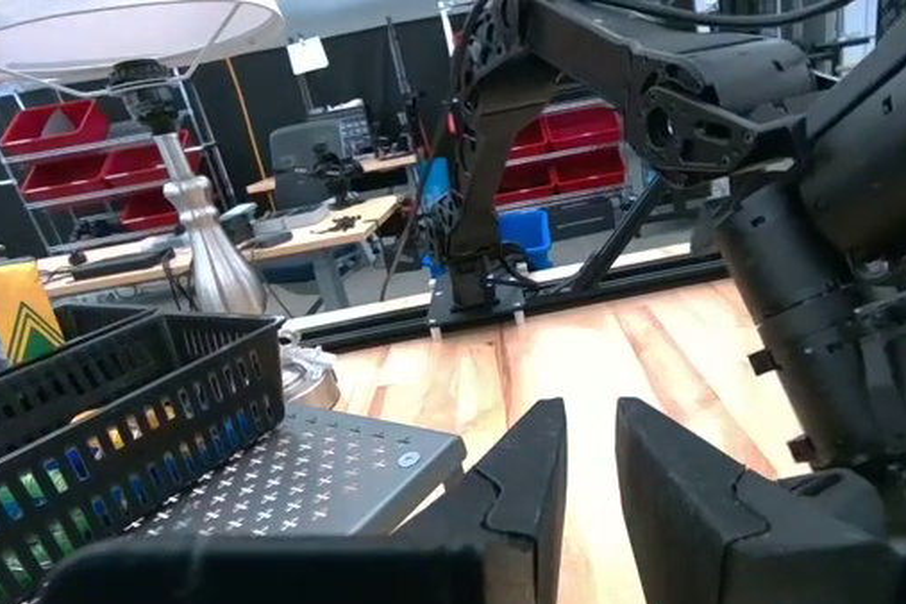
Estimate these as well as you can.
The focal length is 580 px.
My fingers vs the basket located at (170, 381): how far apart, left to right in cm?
left 15.9 cm
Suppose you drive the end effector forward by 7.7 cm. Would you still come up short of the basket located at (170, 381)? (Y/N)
Y
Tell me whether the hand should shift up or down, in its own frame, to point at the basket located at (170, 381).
down
